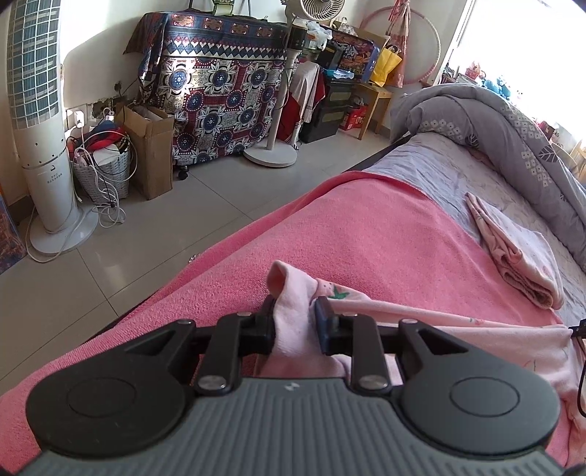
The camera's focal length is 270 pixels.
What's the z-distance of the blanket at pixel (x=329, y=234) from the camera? 21.8 cm or so.
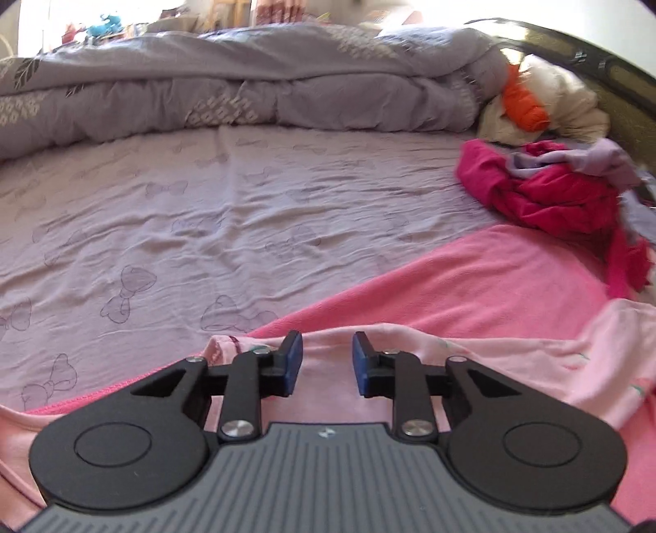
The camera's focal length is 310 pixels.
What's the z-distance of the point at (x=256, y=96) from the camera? 50.7 cm or so.
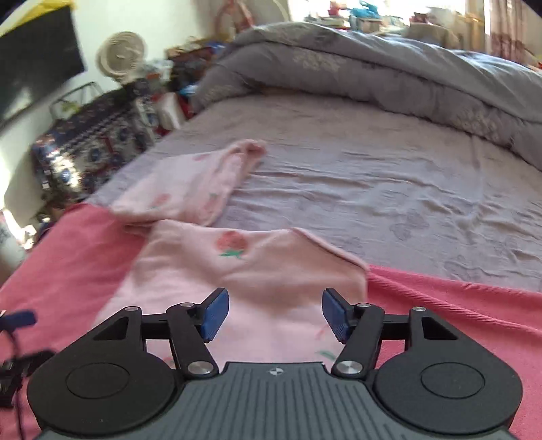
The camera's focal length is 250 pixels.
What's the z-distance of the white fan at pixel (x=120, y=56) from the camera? 86.0 cm or so.
